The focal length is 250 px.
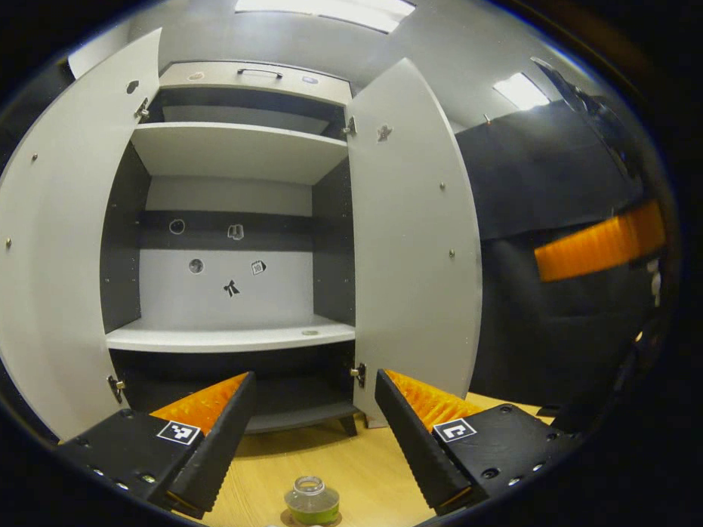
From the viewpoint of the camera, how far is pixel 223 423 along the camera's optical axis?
0.075 m

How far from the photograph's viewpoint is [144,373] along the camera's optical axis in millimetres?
380

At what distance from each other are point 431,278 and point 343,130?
16.52 inches

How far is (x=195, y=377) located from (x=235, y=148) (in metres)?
0.652

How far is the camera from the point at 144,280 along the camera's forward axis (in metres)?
0.437

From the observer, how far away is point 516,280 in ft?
3.100

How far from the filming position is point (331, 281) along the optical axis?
0.577m

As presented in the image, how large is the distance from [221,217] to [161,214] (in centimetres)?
16.8

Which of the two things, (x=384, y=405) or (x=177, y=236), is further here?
(x=177, y=236)

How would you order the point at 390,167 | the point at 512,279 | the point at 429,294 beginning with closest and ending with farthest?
the point at 429,294 → the point at 390,167 → the point at 512,279

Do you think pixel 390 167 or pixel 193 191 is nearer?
pixel 390 167

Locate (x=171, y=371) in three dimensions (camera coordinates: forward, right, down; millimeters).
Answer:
(444, -457, 319)

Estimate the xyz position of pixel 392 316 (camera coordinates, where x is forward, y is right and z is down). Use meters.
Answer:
(0.361, 0.063, 0.091)

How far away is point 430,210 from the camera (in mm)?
302

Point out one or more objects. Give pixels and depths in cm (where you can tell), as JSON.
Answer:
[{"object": "grey cabinet", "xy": [233, 220], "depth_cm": 57.6}, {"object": "pale wooden table", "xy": [354, 476]}, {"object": "round coaster", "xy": [289, 517]}]

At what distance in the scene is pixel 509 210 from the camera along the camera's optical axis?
0.954m

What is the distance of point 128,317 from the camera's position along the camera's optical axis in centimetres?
34.3

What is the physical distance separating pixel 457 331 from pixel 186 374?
635 millimetres
